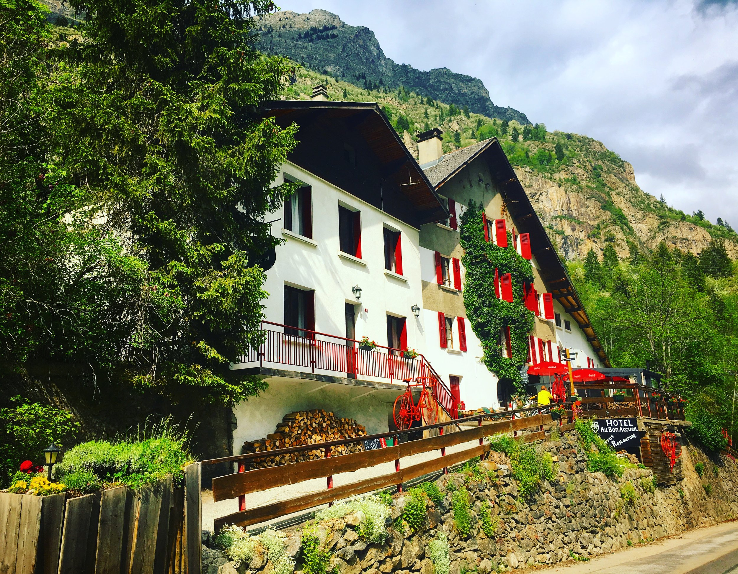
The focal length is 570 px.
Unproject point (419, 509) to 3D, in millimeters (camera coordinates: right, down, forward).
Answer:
(890, 3914, 10070)

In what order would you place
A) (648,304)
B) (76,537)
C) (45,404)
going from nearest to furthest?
(76,537)
(45,404)
(648,304)

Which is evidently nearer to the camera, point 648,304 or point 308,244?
point 308,244

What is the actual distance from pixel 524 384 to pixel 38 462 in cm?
2320

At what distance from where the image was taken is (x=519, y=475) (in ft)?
44.1

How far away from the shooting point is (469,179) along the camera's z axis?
27688mm

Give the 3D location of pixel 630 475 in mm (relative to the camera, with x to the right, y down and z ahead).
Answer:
(8496, 6126, 18625)

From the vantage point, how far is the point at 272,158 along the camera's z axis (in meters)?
11.3

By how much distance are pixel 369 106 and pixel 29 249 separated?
500 inches

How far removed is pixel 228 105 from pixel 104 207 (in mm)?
3181

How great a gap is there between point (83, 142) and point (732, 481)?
104 ft

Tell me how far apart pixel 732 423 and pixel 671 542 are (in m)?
21.8

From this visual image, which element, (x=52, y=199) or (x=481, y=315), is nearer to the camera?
(x=52, y=199)

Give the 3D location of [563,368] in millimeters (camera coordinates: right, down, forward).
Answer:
(8286, 3474, 24391)

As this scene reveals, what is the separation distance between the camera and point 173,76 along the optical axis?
11477mm

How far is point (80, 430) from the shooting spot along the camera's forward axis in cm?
920

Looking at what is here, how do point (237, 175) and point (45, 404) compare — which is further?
point (237, 175)

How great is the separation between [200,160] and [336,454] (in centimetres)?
829

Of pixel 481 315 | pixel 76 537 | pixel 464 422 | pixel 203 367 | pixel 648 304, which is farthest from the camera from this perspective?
pixel 648 304

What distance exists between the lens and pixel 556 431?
16.6m

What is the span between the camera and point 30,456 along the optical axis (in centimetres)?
720

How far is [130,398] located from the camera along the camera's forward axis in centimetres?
1019

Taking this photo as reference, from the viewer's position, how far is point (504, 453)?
45.1 ft
